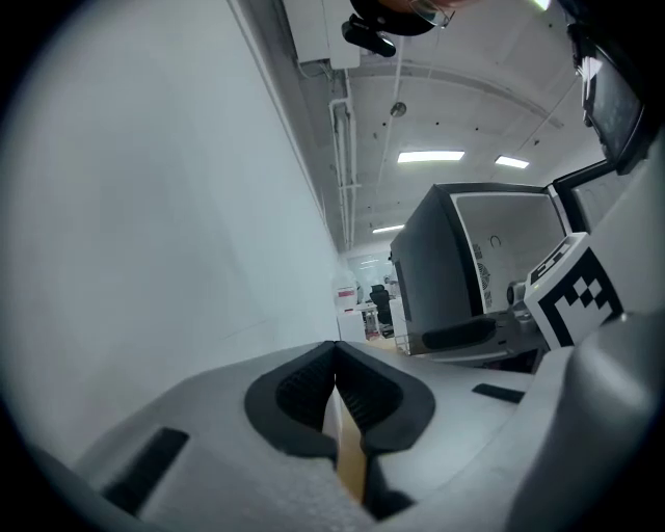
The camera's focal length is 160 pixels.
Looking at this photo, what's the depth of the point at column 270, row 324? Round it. ~38cm
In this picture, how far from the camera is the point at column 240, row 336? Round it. ~26cm
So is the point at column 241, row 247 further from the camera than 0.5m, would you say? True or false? false
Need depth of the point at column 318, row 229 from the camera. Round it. ~169cm
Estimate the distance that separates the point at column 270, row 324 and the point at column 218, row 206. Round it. ~31cm
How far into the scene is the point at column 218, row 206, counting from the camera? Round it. ~26cm
